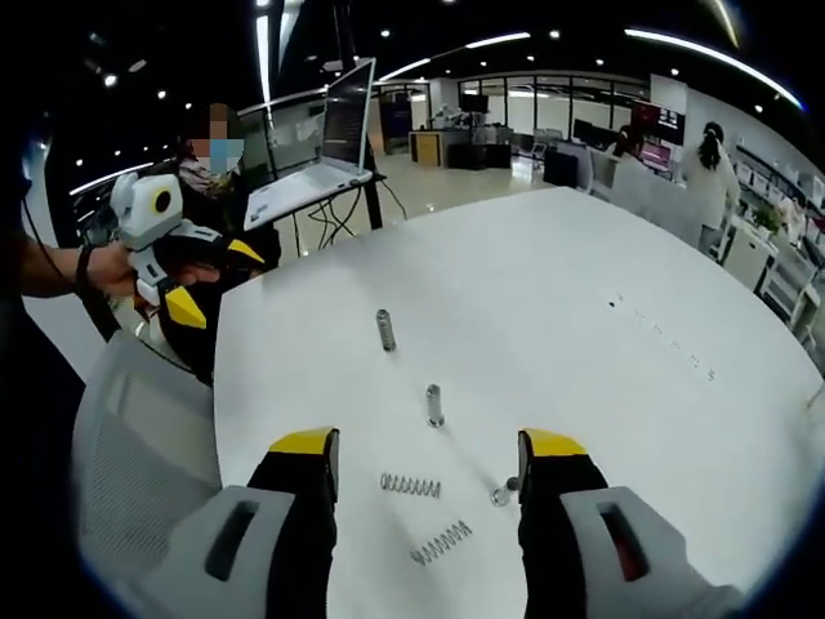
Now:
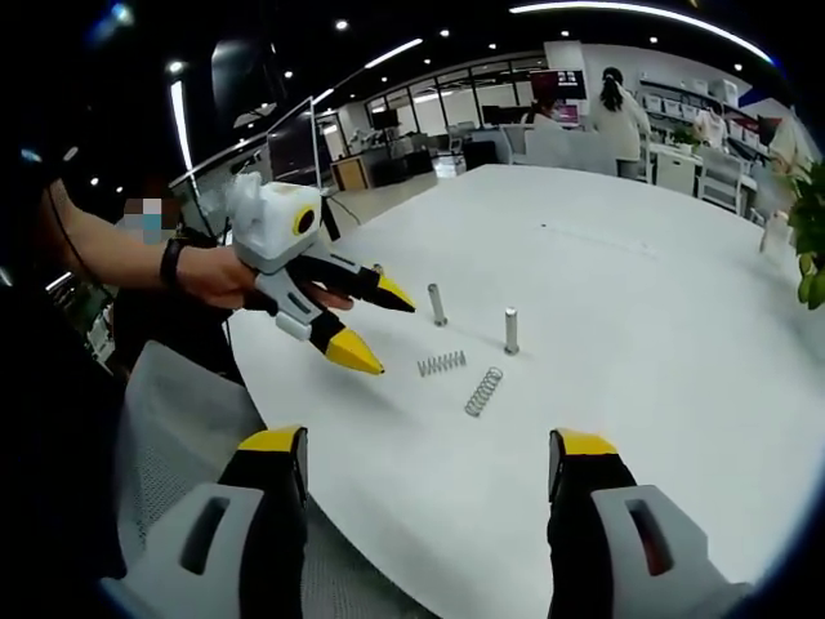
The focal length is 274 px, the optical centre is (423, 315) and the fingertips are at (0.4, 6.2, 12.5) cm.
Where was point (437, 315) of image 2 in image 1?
[432, 414]
